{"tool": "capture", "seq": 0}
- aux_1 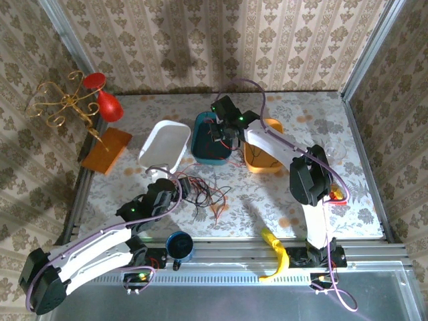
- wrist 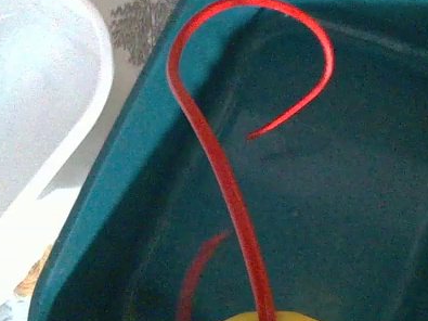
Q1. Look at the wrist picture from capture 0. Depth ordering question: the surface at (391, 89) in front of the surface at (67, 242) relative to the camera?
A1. no

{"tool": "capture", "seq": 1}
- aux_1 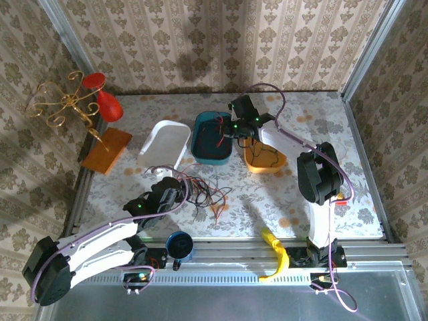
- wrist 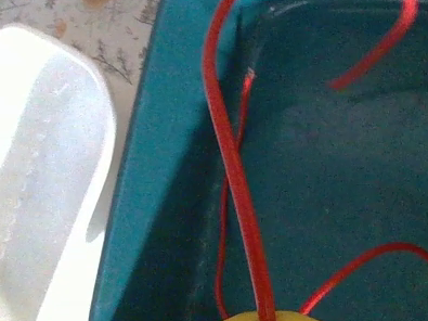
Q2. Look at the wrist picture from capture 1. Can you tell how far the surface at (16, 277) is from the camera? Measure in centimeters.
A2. about 36.2cm

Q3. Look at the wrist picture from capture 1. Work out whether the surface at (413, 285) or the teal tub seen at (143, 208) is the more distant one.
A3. the teal tub seen at (143, 208)

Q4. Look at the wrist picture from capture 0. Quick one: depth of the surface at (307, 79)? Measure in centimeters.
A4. about 24.1cm

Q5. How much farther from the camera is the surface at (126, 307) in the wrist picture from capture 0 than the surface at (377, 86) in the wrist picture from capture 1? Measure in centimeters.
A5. 3.3cm

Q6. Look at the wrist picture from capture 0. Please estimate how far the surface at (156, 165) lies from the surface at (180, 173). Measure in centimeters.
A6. about 2.2cm

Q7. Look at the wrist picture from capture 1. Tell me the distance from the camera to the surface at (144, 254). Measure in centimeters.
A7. about 22.3cm

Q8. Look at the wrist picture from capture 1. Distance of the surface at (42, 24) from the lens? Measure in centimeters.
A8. about 39.0cm

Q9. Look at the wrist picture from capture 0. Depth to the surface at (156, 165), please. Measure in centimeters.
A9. about 22.6cm

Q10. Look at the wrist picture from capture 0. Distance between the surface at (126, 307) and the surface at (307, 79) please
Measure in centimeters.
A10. about 16.2cm

